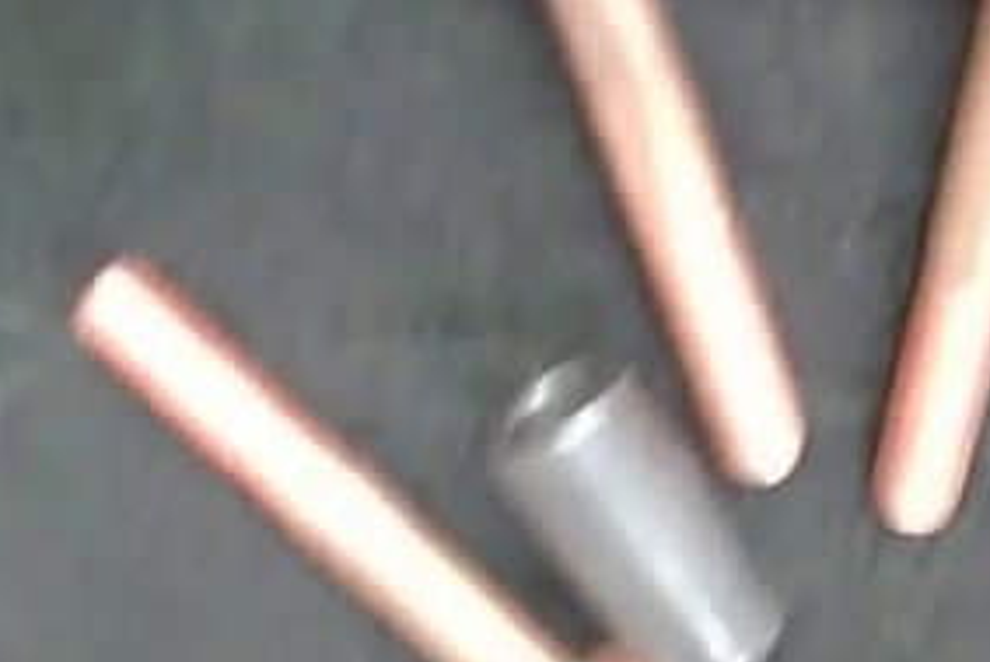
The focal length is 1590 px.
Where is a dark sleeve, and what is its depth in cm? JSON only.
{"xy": [638, 530], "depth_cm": 15.0}
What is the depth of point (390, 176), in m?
0.138
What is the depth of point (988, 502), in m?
0.154
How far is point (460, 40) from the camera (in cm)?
13.3
